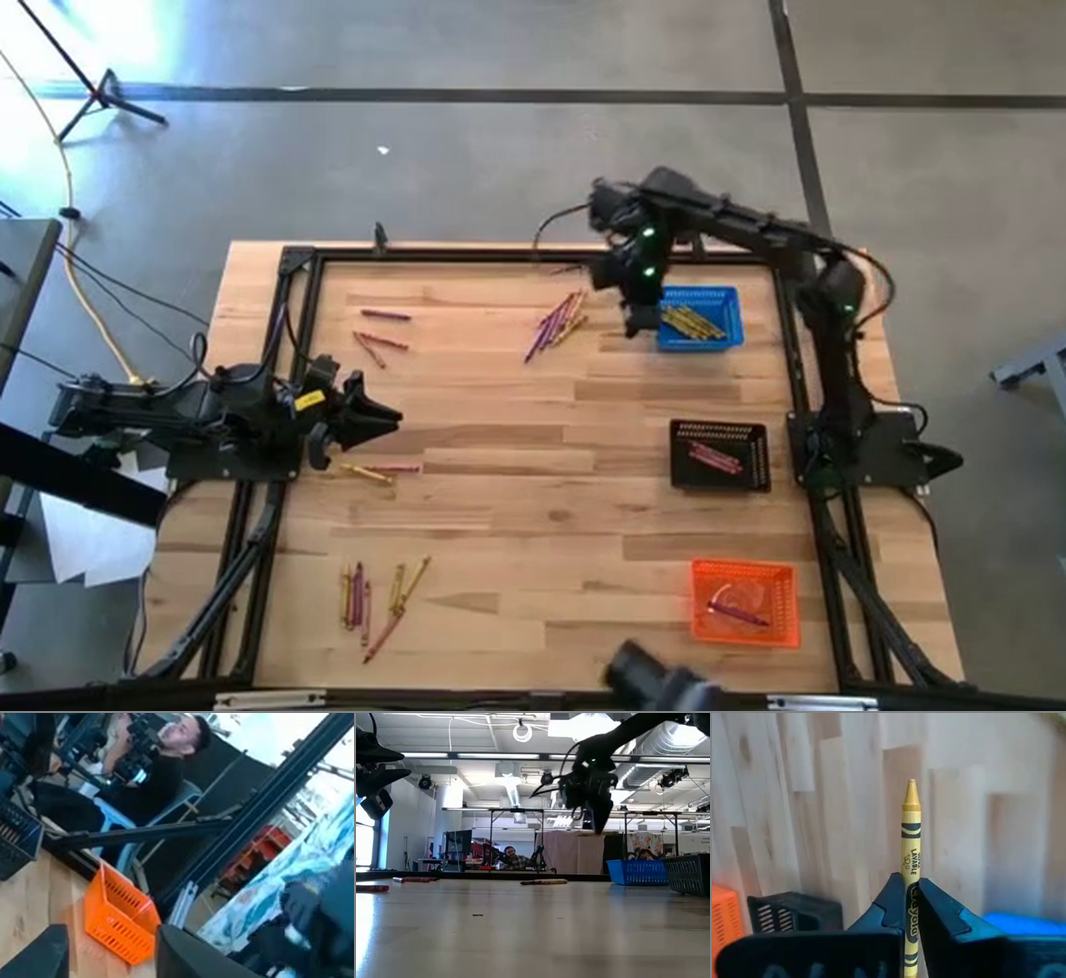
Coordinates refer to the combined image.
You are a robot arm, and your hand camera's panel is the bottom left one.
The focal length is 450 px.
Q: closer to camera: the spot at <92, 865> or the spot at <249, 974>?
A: The spot at <249, 974>
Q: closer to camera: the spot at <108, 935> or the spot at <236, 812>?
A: The spot at <108, 935>
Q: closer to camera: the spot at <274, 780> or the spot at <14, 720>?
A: The spot at <14, 720>
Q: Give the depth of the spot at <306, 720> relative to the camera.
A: 4.099 m
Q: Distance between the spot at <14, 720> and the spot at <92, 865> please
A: 0.286 m
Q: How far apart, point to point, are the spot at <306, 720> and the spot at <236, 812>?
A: 3.568 m
